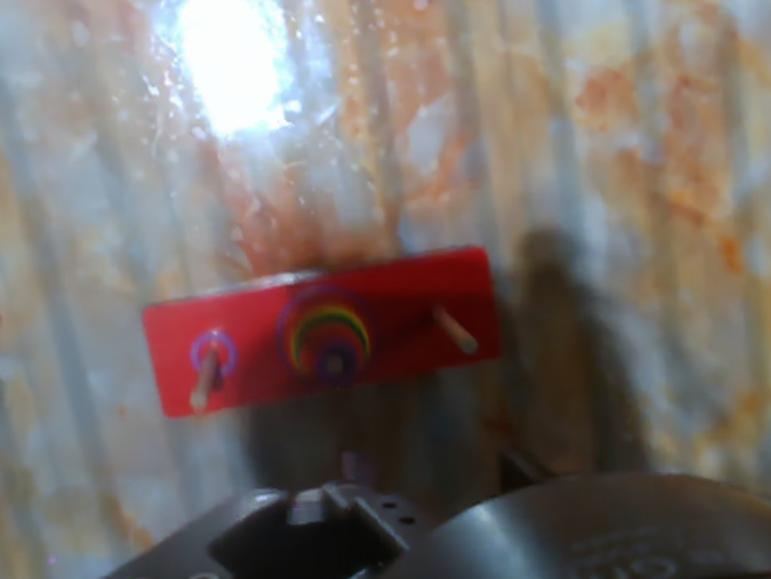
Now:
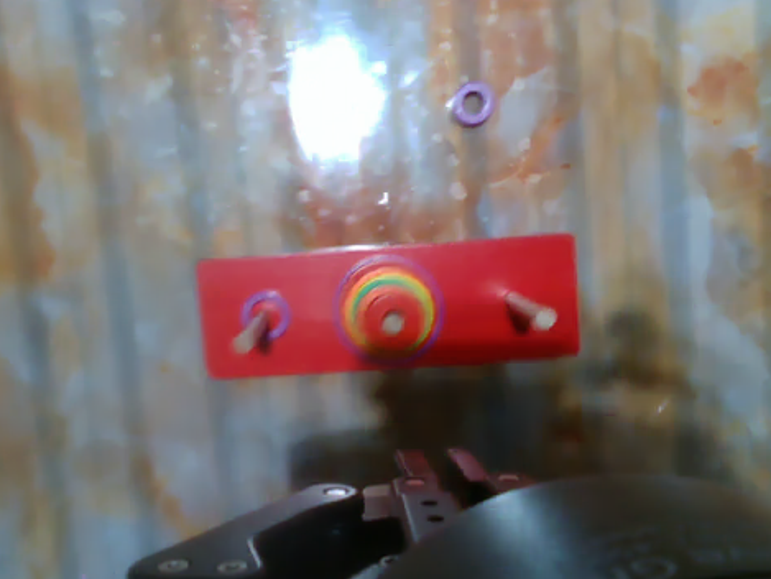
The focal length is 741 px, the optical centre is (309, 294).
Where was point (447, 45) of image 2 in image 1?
[354, 80]
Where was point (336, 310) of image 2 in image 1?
[278, 341]
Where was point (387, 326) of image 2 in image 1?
[329, 363]
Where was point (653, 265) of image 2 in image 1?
[559, 263]
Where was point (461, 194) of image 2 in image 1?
[381, 216]
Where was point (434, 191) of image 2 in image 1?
[357, 216]
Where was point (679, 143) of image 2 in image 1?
[571, 152]
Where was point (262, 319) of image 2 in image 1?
[212, 361]
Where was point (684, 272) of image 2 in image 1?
[586, 266]
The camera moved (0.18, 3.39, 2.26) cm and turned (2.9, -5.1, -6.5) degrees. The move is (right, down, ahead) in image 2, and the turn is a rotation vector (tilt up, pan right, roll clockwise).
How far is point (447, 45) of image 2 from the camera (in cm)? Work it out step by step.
Match in image 1: (354, 80)
Lens distortion: small
With the camera's turn undone = (354, 80) rotated by (-2.9, 5.1, 6.5) degrees = (441, 128)
Disparity in y = 128 - 45 = 83 px
Pixels from centre = 128 - 294 = -166 px
Depth = (focal length * move down - pixels from centre * move ahead) / disparity = (741 * 3.39 - (-166) * 2.26) / 83 = (2511.99 - (-375.16)) / 83 = 2887.15 / 83 = 34.8 cm
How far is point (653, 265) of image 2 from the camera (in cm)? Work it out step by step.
Match in image 1: (559, 263)
Lens distortion: small
With the camera's turn undone = (559, 263) rotated by (-2.9, 5.1, 6.5) degrees = (635, 333)
Disparity in y = 333 - 265 = 68 px
Pixels from centre = 333 - 294 = 39 px
Depth = (focal length * move down - pixels from centre * move ahead) / disparity = (741 * 3.39 - 39 * 2.26) / 68 = (2511.99 - 88.14) / 68 = 2423.85 / 68 = 35.6 cm
